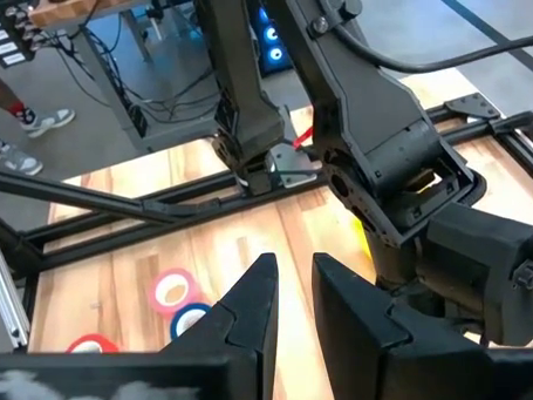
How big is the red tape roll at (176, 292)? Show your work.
Physical size: about 6.4 cm
Edge pixels: (150, 303), (194, 279)
Apparent size = sqrt((194 - 150)^2 + (303 - 279)^2) = 50 px
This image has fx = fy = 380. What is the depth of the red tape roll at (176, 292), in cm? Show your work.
Depth = focal length * physical size / apparent size = 380 * 6.4 / 50 = 48.6 cm
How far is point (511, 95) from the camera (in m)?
1.831
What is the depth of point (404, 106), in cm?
23.2
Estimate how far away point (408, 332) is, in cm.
6.3
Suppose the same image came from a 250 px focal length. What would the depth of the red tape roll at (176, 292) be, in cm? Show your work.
Depth = focal length * physical size / apparent size = 250 * 6.4 / 50 = 32.0 cm
